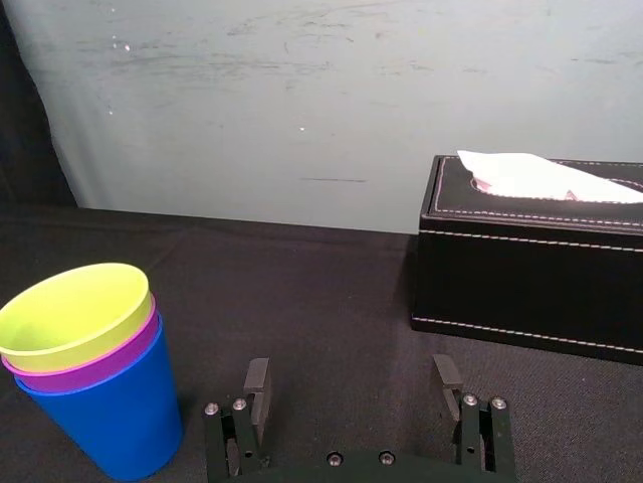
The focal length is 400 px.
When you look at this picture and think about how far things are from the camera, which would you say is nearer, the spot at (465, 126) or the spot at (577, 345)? spot at (577, 345)
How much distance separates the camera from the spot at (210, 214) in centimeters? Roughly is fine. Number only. 83
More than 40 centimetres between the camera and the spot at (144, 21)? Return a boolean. True
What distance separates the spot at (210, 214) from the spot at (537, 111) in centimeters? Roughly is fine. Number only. 62
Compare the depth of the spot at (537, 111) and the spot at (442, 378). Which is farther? spot at (537, 111)
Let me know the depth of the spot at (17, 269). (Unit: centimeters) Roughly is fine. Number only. 41
